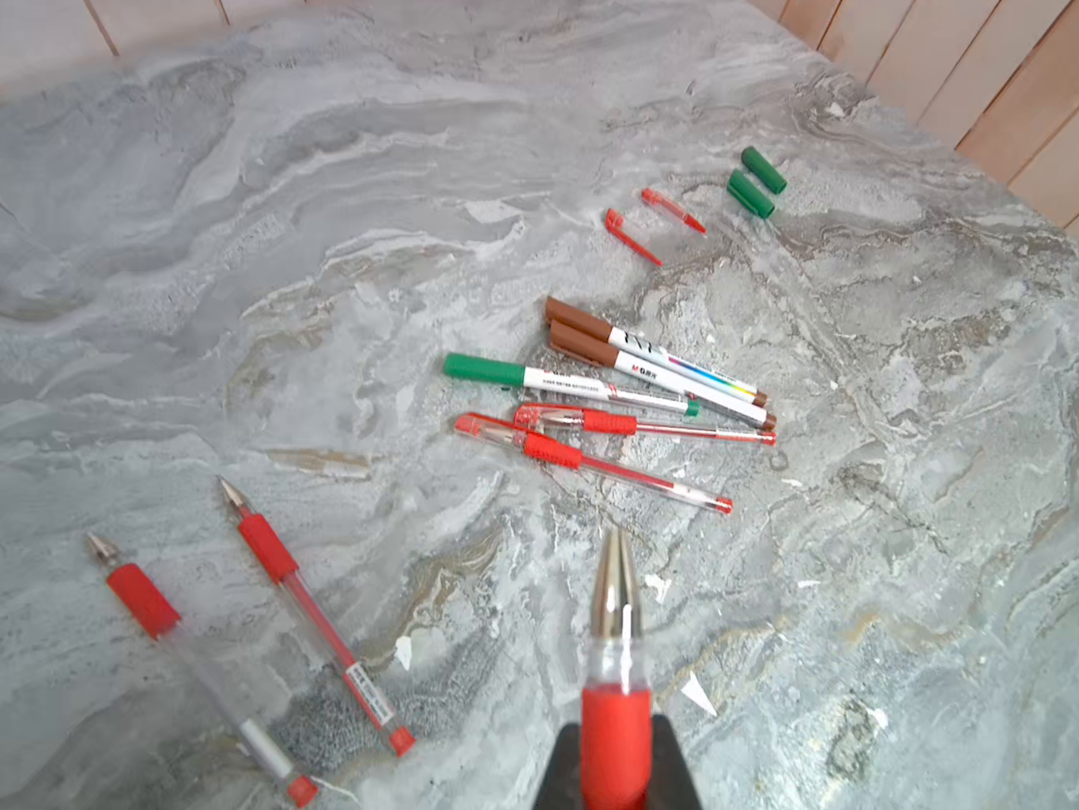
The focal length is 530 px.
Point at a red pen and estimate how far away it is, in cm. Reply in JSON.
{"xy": [272, 553], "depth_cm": 22.5}
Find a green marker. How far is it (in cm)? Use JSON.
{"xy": [472, 368], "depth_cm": 28.2}
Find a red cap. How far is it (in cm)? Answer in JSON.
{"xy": [303, 790], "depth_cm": 19.6}
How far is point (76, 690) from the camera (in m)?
0.198
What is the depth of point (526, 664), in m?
0.236
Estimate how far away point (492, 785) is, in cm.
21.4
